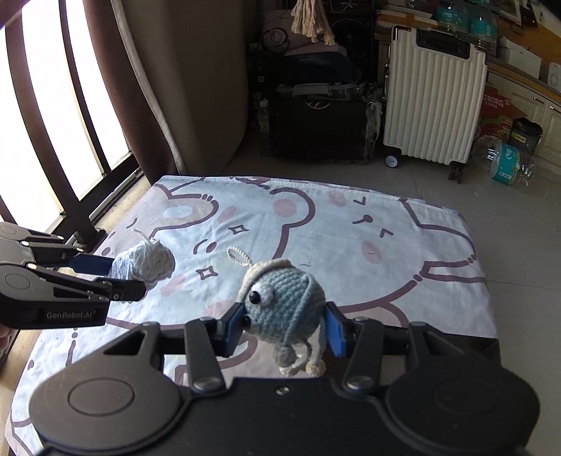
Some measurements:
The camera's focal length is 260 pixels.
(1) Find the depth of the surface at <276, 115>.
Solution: Close to 84.1 centimeters.
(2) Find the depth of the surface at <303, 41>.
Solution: Close to 72.1 centimeters.
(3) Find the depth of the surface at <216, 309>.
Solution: Close to 33.0 centimeters.
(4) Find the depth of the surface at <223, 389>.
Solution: Close to 5.4 centimeters.
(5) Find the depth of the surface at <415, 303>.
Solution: Close to 31.7 centimeters.
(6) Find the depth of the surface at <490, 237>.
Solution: Close to 62.4 centimeters.
